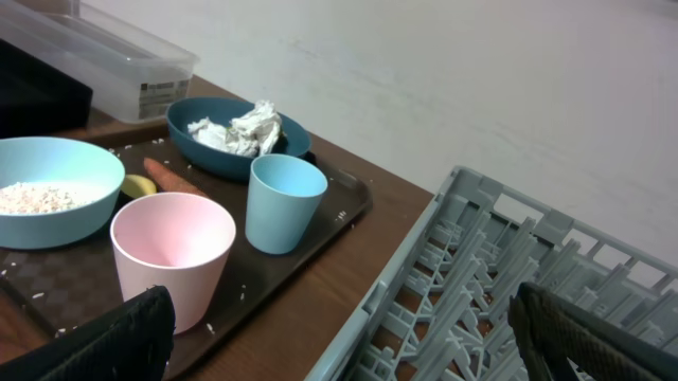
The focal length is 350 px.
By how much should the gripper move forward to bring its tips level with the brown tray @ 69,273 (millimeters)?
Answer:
approximately 140 mm
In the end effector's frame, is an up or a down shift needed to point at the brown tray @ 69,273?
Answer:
down
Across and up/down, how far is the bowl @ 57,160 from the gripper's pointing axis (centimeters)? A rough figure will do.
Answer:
27 cm to the left and 4 cm down
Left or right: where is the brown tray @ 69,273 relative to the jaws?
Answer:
left
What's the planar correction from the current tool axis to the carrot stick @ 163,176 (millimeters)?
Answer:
191 mm to the left and 73 mm down
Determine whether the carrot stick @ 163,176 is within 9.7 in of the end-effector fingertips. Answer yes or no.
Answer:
no
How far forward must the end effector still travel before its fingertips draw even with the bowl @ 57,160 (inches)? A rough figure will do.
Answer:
approximately 9 in
